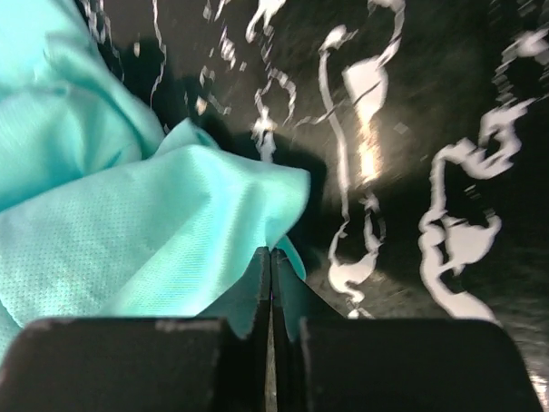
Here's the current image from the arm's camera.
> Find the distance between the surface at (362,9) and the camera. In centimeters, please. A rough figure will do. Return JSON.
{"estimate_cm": 11}
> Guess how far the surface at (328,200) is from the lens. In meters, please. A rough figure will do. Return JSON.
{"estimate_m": 0.14}
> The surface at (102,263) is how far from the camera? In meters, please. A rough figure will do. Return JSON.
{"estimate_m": 0.14}
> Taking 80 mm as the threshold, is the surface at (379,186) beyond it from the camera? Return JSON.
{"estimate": true}
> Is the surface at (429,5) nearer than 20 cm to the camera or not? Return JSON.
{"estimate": true}
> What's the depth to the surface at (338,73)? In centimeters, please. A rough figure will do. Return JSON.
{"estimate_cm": 12}
